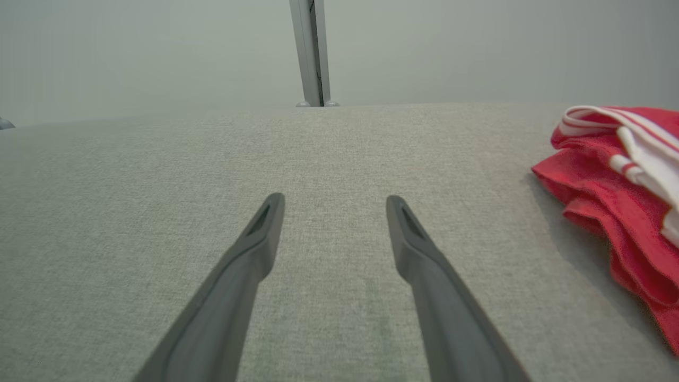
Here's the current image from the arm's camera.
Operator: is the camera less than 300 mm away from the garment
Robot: yes
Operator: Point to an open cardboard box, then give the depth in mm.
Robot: I can't answer that: there isn't an open cardboard box in the photo.
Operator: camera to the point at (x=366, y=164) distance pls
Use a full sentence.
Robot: In this image, the depth of the point at (x=366, y=164) is roughly 228 mm.
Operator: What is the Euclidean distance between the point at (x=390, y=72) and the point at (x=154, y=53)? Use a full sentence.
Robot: The Euclidean distance from the point at (x=390, y=72) to the point at (x=154, y=53) measures 538 mm.
